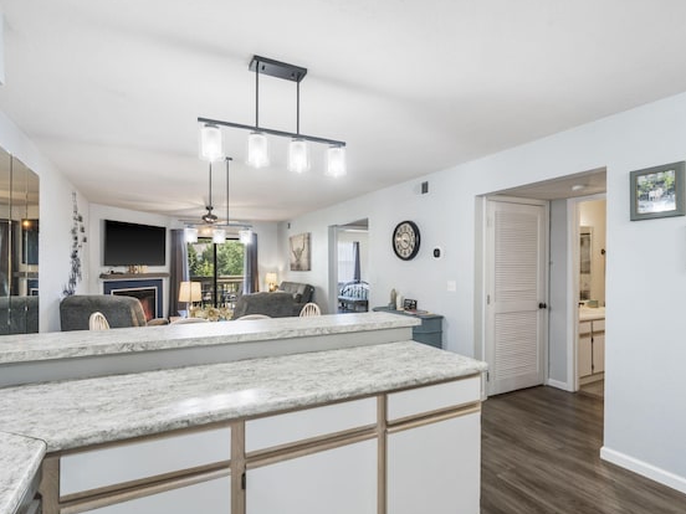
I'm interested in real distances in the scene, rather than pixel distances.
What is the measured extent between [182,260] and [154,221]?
970 millimetres

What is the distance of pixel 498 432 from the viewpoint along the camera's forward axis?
120 inches

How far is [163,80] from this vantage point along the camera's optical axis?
2.03 meters

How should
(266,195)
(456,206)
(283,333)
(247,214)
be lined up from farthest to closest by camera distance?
1. (247,214)
2. (266,195)
3. (456,206)
4. (283,333)

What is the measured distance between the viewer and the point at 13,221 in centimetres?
246

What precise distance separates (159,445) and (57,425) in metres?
0.31

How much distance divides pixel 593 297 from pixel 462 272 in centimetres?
230

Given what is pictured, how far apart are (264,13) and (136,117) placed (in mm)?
1516

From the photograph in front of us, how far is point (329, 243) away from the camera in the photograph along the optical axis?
6579mm

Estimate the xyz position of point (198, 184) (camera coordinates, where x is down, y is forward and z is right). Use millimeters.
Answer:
(-924, 4668, -1843)

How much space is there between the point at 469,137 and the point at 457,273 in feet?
4.65

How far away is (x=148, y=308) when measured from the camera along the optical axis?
23.4 feet

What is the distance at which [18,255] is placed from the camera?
8.30 ft

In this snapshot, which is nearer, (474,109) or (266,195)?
(474,109)

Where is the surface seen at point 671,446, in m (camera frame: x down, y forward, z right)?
(1.17, 2.31, 2.02)

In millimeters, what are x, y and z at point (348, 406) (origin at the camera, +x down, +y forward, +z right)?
(611, 1512, 21)

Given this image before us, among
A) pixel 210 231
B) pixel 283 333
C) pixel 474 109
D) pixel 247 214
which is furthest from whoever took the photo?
pixel 247 214

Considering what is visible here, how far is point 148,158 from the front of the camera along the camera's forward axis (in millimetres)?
3488

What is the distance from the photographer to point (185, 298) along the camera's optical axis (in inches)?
195

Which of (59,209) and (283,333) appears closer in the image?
(283,333)

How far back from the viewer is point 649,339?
2.42m

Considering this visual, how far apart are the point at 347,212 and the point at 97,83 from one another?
4.14 metres

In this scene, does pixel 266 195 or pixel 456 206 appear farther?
pixel 266 195
